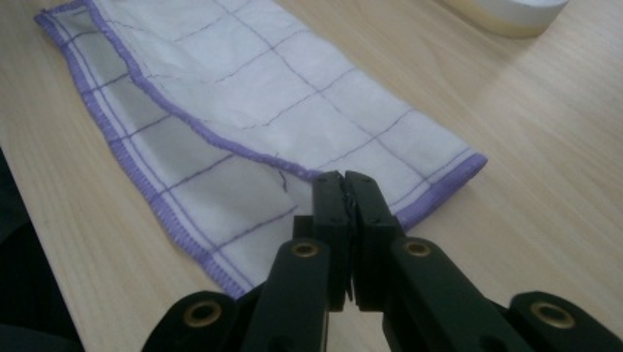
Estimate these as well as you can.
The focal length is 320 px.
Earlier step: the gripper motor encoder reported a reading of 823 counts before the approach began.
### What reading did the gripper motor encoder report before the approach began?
823 counts.

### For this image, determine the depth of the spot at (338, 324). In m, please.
0.139 m

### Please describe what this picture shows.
A black gripper is positioned over a folded white cloth with purple lines and edging on a light wooden surface, with part of a pale round object visible near the top right.

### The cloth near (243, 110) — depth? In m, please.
0.193 m

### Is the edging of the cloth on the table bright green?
No, the edging is purple.

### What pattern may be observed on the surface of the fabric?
The fabric bears a grid of thin purple lines.

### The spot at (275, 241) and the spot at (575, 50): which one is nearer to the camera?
the spot at (275, 241)

